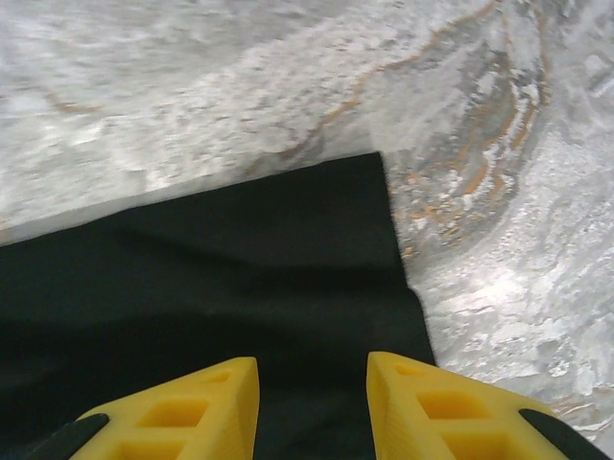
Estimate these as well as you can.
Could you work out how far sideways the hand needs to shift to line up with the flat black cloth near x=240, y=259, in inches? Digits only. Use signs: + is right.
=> -1.0
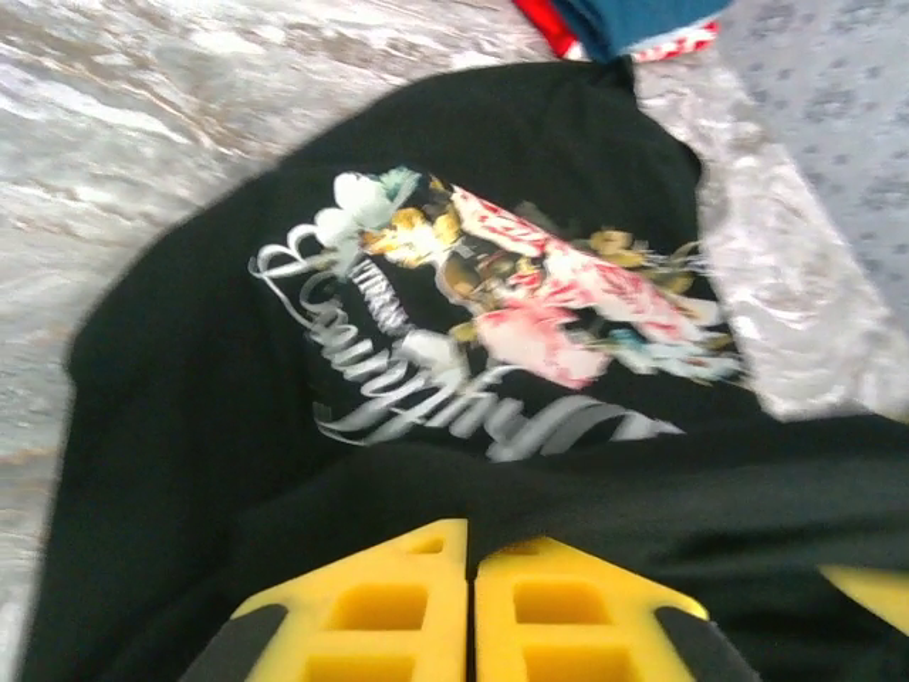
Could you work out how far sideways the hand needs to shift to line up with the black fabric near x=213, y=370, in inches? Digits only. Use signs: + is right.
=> -4.2
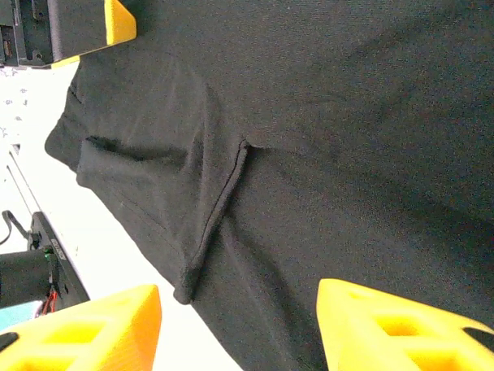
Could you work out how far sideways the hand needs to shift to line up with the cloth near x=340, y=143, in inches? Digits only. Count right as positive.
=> 2.0
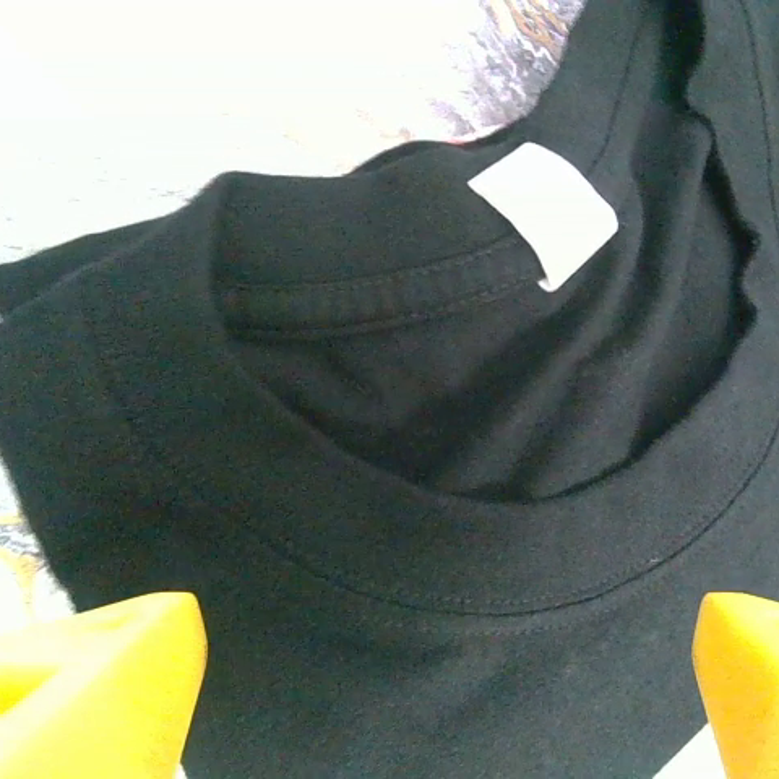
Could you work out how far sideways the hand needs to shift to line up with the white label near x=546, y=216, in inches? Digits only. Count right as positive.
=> 0.8
